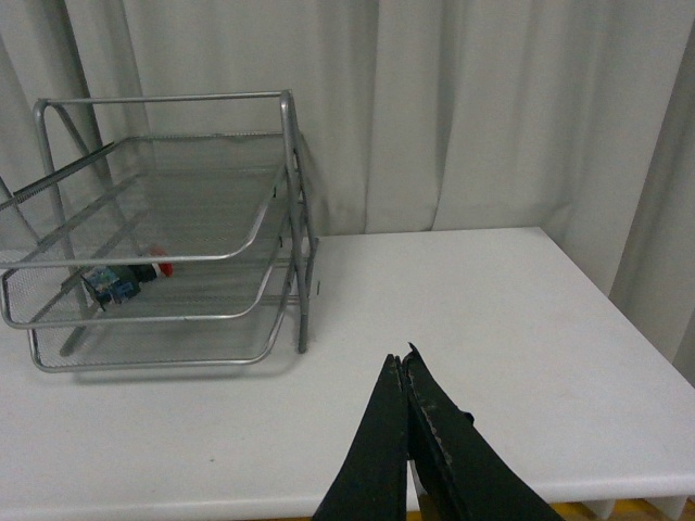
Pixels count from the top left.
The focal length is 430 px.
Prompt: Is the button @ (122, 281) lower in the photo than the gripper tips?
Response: No.

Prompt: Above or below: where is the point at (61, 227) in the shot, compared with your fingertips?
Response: Above.

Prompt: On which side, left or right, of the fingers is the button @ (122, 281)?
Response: Left.

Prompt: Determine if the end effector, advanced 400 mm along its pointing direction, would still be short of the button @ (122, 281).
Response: No.

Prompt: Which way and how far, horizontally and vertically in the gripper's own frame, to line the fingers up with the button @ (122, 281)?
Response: Left by 237 mm and down by 161 mm.

